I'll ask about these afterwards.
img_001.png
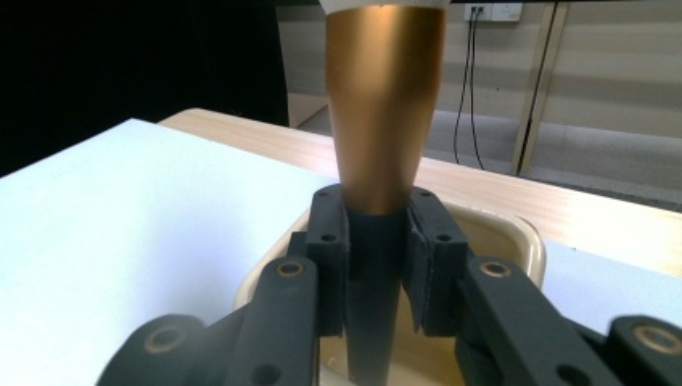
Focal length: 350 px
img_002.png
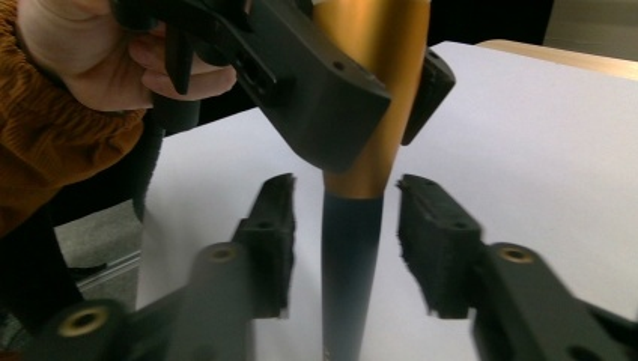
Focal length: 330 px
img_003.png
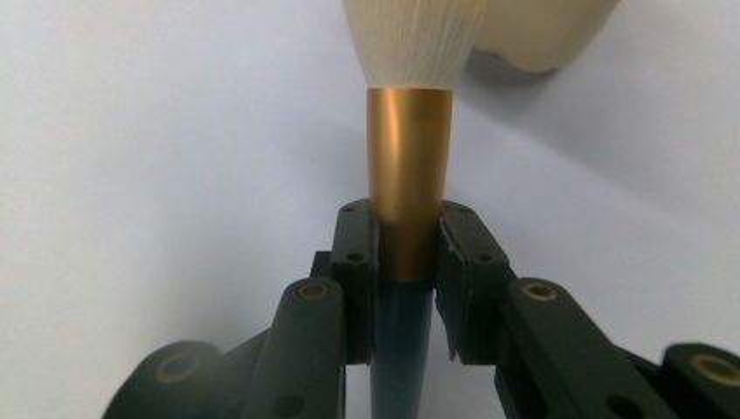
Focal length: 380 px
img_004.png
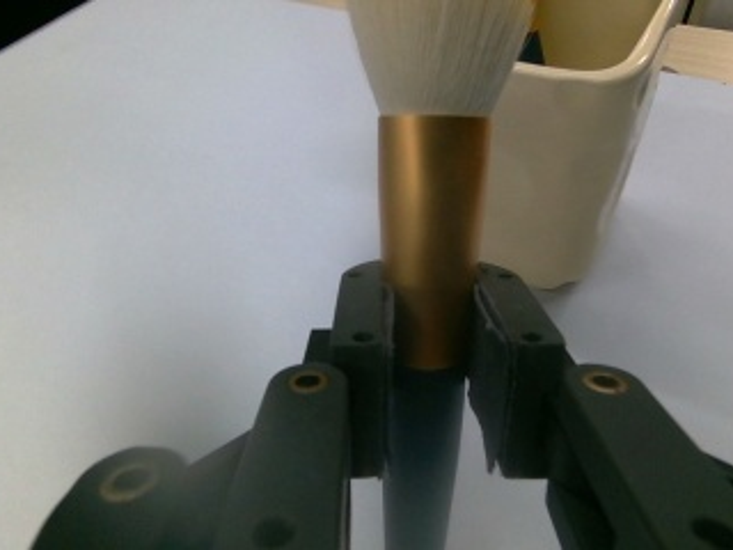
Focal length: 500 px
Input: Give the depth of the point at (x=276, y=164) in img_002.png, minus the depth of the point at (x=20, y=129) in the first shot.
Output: -18.7 inches.
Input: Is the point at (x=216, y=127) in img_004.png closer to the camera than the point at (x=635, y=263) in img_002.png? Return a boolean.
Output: False
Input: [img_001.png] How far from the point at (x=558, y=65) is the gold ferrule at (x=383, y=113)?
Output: 51.9 inches.
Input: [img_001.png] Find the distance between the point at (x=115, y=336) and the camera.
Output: 8.9 inches.
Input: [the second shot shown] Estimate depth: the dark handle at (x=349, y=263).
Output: 3.8 inches.
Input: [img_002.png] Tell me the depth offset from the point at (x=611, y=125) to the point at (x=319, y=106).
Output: -8.2 inches.
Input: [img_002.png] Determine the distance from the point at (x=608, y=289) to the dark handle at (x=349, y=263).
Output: 6.5 inches.
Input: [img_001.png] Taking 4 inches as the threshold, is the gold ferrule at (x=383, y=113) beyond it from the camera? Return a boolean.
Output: False
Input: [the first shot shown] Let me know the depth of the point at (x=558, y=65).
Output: 44.1 inches.
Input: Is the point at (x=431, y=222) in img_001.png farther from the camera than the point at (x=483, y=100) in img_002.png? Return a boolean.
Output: False
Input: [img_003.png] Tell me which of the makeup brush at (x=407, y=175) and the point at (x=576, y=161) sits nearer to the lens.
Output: The makeup brush at (x=407, y=175).
